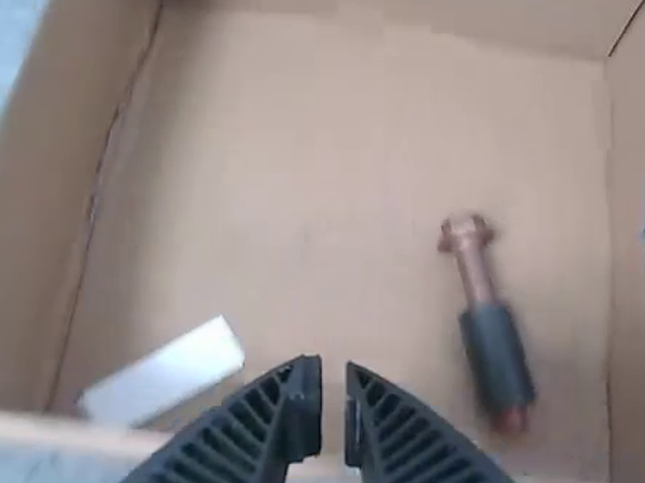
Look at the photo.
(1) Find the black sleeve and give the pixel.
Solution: 491,332
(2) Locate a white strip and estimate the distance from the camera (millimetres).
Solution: 165,373, 212 mm
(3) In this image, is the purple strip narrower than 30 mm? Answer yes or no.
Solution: I don't see a purple strip.
